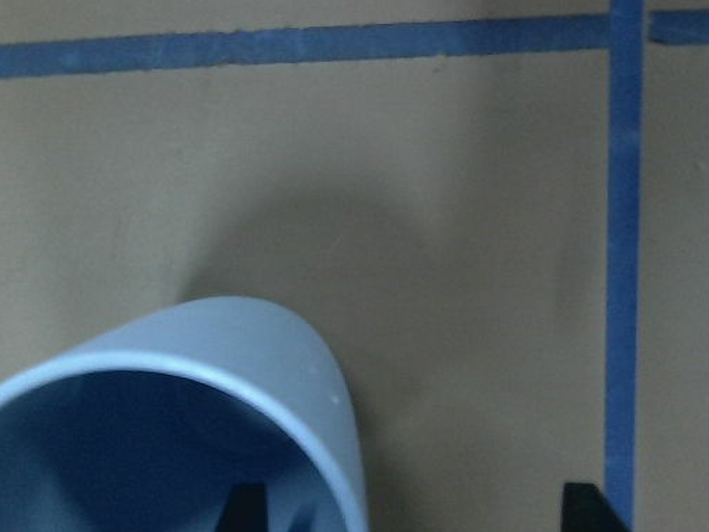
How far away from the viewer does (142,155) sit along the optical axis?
0.662 feet

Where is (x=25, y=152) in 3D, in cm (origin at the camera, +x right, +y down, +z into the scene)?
(-10.1, -3.5, 20.3)

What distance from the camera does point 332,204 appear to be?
20.2 centimetres

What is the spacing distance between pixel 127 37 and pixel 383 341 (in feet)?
0.400

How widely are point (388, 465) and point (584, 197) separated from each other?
0.353ft

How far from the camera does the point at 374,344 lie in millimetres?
209

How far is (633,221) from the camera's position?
20.0cm

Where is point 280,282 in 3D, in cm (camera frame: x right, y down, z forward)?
(-2.4, 0.5, 20.7)

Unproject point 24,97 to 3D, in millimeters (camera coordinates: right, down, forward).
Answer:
(-100, -51, 200)

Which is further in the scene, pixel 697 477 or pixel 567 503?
pixel 697 477

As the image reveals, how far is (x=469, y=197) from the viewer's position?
0.201 m

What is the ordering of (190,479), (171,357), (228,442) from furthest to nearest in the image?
(228,442) > (190,479) > (171,357)

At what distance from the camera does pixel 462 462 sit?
0.704ft

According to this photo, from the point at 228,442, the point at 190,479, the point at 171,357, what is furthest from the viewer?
the point at 228,442

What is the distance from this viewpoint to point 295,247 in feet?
0.672

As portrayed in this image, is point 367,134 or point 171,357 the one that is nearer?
point 171,357

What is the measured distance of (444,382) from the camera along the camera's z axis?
0.210 metres

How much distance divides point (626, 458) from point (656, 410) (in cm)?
1.9

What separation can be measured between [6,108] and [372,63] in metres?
0.113

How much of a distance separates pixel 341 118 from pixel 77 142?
3.21 inches

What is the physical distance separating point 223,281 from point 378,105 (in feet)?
0.240

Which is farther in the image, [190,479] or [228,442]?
[228,442]

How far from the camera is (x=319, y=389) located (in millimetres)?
142
